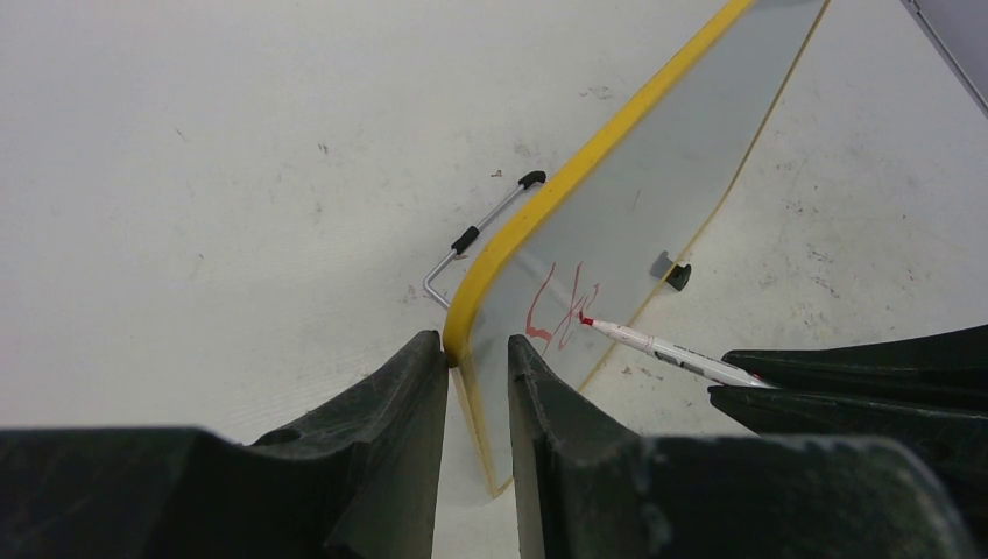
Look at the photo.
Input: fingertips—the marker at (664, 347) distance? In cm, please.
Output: 13.2 centimeters.
